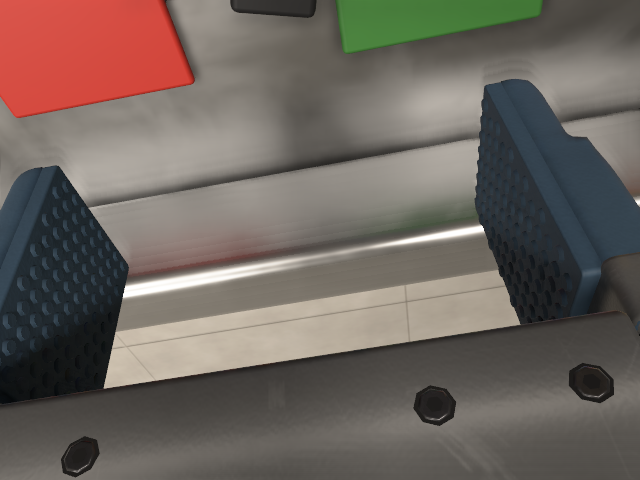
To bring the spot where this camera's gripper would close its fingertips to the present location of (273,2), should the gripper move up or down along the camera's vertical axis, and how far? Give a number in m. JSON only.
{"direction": "up", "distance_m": 0.080}

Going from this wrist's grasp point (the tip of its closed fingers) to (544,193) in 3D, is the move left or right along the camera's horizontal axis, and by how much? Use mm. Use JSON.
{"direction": "right", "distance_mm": 47}

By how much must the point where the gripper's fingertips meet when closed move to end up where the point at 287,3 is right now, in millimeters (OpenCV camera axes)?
(-4, -80, 78)

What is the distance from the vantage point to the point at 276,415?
0.210 ft

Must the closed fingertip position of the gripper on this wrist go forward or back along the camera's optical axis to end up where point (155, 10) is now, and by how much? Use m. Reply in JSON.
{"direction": "forward", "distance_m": 0.091}

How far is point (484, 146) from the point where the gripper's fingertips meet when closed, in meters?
0.05

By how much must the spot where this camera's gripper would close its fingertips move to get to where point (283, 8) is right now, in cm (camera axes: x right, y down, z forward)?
(-0.5, -7.9, 8.0)

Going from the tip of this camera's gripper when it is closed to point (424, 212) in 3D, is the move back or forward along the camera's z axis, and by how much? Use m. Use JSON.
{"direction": "forward", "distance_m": 0.124}

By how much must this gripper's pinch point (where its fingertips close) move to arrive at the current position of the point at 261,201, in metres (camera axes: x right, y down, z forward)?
(-0.022, -0.007, 0.148)

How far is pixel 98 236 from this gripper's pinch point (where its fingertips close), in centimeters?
4.8

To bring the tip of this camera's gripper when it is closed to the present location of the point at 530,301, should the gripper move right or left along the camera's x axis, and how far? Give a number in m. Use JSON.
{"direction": "right", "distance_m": 0.050}

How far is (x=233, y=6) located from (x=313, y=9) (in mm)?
32

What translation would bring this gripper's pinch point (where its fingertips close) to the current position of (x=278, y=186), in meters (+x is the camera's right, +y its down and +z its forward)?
(-0.013, -0.016, 0.153)

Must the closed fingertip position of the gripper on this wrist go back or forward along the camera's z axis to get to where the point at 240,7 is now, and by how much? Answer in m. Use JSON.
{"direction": "forward", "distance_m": 0.078}

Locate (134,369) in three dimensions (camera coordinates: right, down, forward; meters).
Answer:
(-0.630, 0.440, 1.807)

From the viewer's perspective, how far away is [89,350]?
11.8 centimetres

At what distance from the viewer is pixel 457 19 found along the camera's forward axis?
23.5 centimetres

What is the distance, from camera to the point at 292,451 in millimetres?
61
